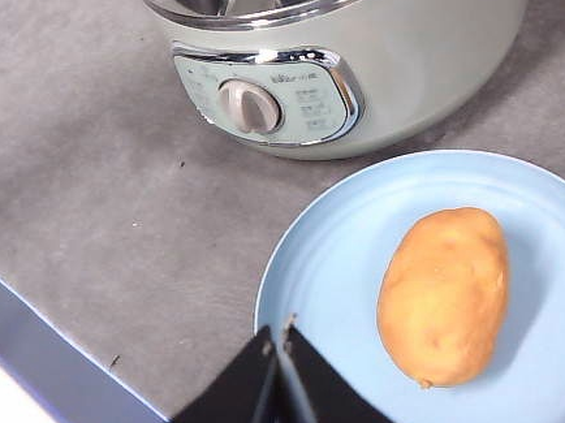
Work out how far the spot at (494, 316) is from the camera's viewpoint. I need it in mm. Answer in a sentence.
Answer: The camera is separated from the spot at (494, 316) by 284 mm.
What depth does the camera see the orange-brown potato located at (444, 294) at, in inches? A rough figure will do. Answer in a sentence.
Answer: The depth of the orange-brown potato located at (444, 294) is 11 in.
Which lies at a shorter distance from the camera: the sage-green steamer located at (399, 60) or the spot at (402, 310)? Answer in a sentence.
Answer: Comparing the sage-green steamer located at (399, 60) with the spot at (402, 310), the nearer to the camera is the spot at (402, 310).
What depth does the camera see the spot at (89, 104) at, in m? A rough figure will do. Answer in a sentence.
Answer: The spot at (89, 104) appears at a camera distance of 0.55 m.
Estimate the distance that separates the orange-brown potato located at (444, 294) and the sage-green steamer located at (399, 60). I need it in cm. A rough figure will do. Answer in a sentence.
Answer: A string stretched from the orange-brown potato located at (444, 294) to the sage-green steamer located at (399, 60) would measure 13 cm.
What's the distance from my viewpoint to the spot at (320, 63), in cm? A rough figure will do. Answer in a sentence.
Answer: The spot at (320, 63) sits 32 cm from the camera.
